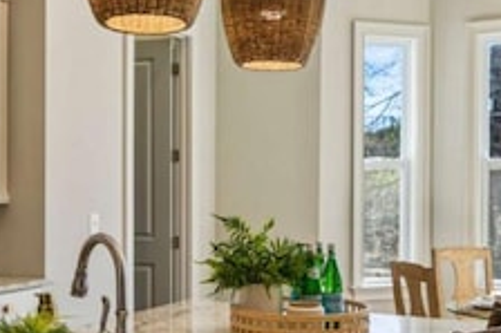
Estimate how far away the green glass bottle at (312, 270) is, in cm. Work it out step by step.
Edges: (314, 243), (308, 299)
Physical span: about 18.0 cm
Apparent span = sqrt((314 - 308)^2 + (299 - 243)^2) = 56 px
Focal length: about 840 px
Distance = focal length * physical span / apparent span = 840 * 18.0 / 56 = 270.0 cm
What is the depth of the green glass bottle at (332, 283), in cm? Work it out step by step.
Edges: (330, 244), (333, 314)
Physical span: about 22.9 cm
Apparent span = sqrt((333 - 330)^2 + (314 - 244)^2) = 70 px
Distance = focal length * physical span / apparent span = 840 * 22.9 / 70 = 274.8 cm
